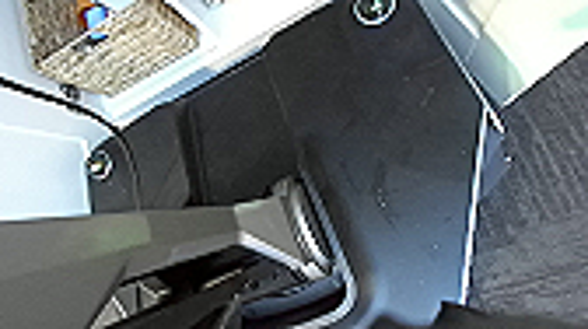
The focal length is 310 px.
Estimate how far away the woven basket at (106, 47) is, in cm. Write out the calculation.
Real size ≈ 35.1 cm
Edges: (33, 47), (194, 47)
Size in pixels = 194 - 33 = 161 px
Depth = focal length × real size / size in pixels = 310 × 35.1 / 161 = 67.6 cm
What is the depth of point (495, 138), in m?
0.359
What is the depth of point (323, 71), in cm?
44.6
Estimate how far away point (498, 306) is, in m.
0.574
